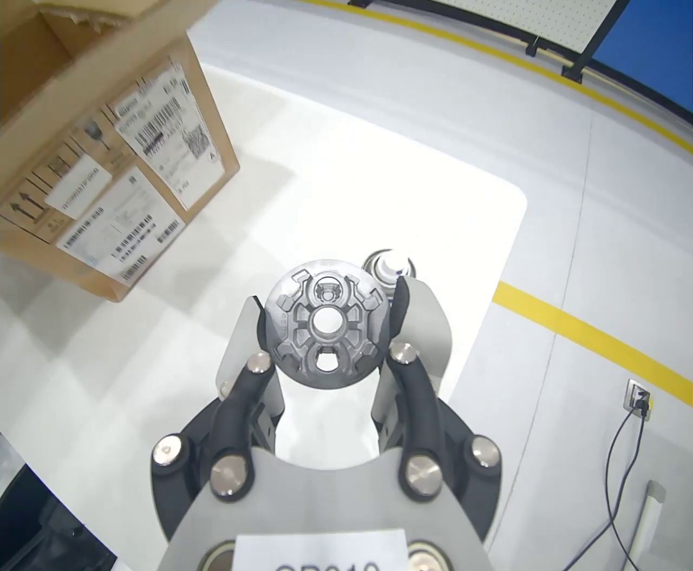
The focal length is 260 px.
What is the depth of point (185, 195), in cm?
28.9
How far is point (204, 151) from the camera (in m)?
0.278
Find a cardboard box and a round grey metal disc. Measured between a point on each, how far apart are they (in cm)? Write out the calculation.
Cardboard box: at (116, 147), depth ≈ 19.8 cm
Round grey metal disc: at (335, 356), depth ≈ 10.9 cm
Difference in the image plane ≈ 22.7 cm
Depth difference = 19.8 - 10.9 = 8.9 cm
Straight-line distance = sqrt(difference in the image plane^2 + depth difference^2) = sqrt(22.7^2 + 8.9^2) = 24.4 cm
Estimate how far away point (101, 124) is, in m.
0.179
